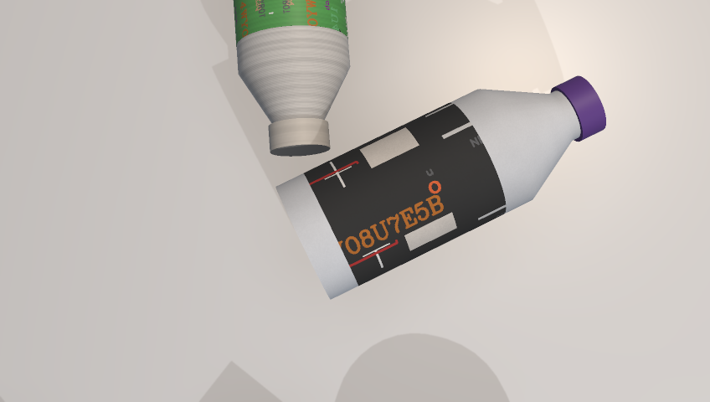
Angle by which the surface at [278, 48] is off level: 12°
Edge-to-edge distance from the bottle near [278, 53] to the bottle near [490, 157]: 6 mm
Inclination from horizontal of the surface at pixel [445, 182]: 13°
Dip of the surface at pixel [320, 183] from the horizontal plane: 39°
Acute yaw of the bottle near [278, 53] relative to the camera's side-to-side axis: 85°
